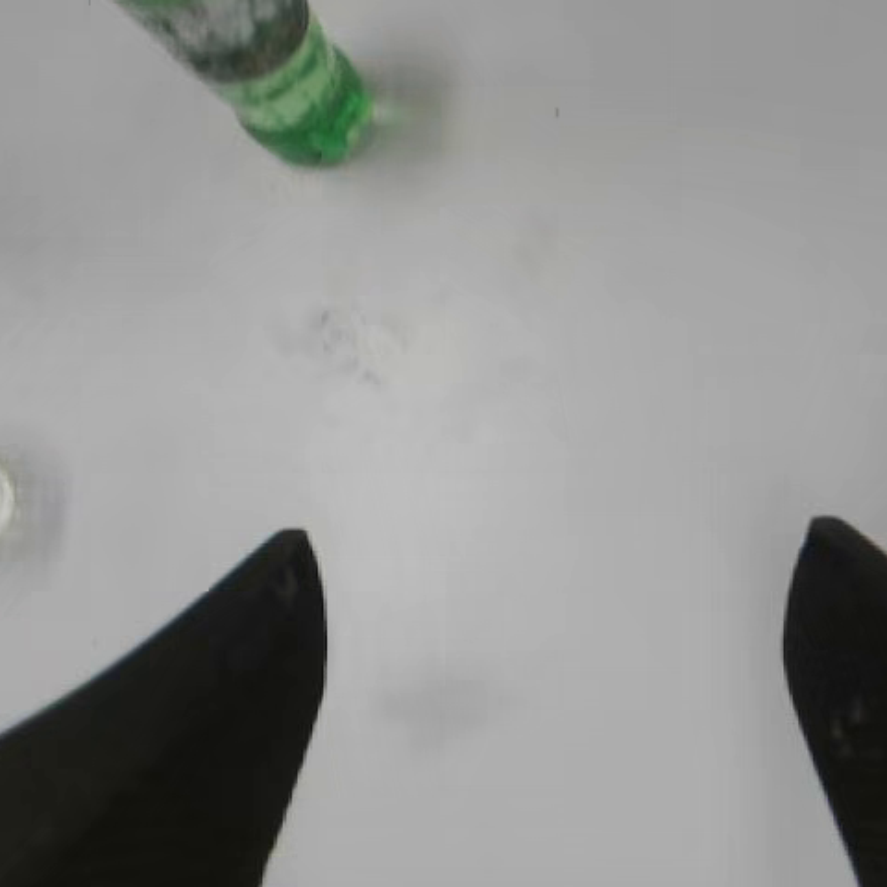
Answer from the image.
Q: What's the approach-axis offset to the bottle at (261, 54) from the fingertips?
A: 28.7 centimeters
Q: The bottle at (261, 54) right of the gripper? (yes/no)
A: no
